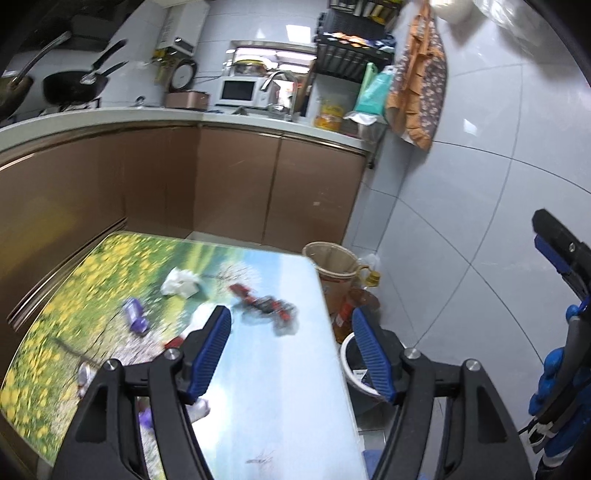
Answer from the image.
Q: Do you think the spot at (486,229) or the spot at (212,356) is closer to the camera?
A: The spot at (212,356) is nearer.
Q: What is the distance between the spot at (286,77) and the spot at (212,356), measured point to point?
A: Around 1822 millimeters, point to point.
Q: Am I right that the spot at (286,77) is closer to the camera than the spot at (414,211), or not? Return a boolean.
A: false
Q: How far apart, point to point, are the spot at (440,331) and the spot at (269,230)?
A: Roughly 1023 millimeters.
Q: The spot at (440,331) is it farther from camera than the spot at (269,230)? Return a boolean.
A: false
Q: Distance between the spot at (114,244) and the spot at (486,229) please
A: About 950 millimeters apart.
